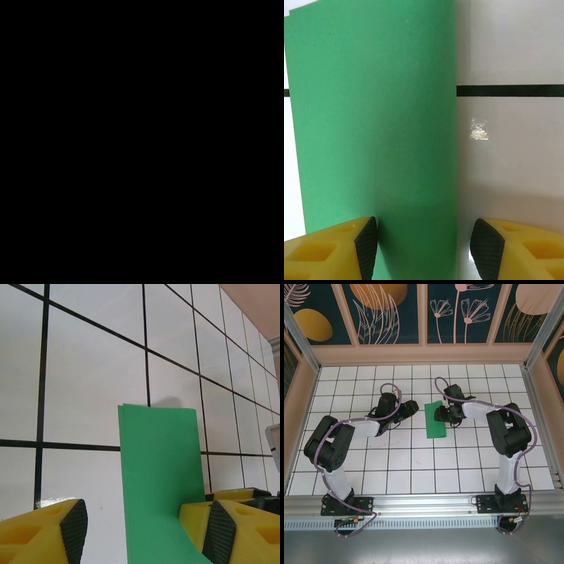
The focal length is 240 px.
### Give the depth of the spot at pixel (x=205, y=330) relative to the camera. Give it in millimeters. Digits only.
335

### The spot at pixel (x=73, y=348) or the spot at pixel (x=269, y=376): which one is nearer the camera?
spot at pixel (x=73, y=348)

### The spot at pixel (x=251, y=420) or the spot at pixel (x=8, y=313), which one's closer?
spot at pixel (x=8, y=313)

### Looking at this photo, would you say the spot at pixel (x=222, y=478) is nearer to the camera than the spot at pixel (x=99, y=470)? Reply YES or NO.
NO

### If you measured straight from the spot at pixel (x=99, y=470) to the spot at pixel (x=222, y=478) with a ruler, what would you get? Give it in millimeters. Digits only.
188

